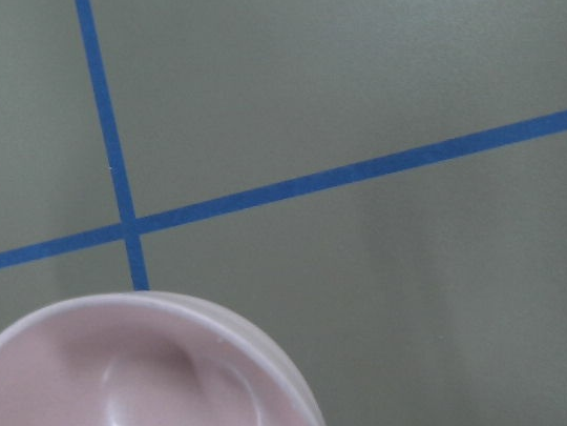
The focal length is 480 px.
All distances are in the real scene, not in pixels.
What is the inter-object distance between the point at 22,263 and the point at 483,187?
28.4cm

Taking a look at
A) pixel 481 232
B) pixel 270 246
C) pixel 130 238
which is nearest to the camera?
pixel 481 232

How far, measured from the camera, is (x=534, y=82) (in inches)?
9.74

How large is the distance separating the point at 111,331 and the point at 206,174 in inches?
4.74

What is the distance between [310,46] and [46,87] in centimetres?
17.3

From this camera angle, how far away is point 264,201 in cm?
27.8

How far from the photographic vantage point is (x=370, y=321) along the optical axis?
26.5 centimetres

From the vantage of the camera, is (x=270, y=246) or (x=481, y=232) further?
(x=270, y=246)

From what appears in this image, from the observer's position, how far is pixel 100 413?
19.7cm

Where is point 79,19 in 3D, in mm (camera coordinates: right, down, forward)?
(-130, -123, 307)

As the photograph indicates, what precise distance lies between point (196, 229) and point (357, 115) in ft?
0.375

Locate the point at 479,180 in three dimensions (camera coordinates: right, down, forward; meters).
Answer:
(0.102, -0.017, 0.252)

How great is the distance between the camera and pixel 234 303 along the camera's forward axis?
28.2 cm

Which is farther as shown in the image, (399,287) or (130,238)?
(130,238)

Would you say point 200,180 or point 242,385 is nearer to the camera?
point 242,385

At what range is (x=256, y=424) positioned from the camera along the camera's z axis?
0.197 meters

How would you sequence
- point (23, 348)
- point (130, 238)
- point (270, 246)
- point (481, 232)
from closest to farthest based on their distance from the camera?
point (23, 348) → point (481, 232) → point (270, 246) → point (130, 238)

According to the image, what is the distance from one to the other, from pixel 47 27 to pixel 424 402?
32.2cm

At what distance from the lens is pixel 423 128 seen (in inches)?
10.22

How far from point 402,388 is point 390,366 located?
0.043 ft

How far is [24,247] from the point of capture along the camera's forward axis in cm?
31.4

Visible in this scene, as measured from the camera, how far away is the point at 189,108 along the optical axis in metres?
0.291

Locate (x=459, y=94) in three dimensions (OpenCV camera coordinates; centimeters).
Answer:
(9.3, -6.3, 25.6)
